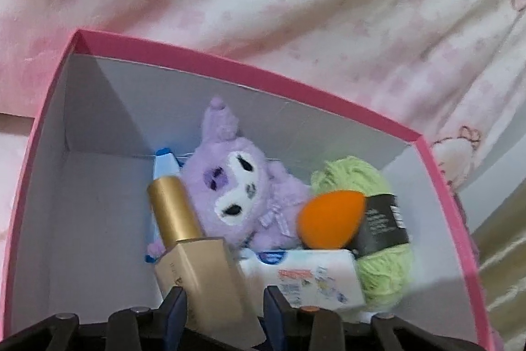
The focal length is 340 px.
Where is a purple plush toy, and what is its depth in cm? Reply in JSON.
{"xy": [246, 200], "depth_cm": 21.3}
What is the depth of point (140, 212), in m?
0.24
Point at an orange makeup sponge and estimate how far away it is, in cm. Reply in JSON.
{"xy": [330, 219], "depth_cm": 22.1}
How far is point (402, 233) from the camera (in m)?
0.24
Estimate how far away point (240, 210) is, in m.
0.21
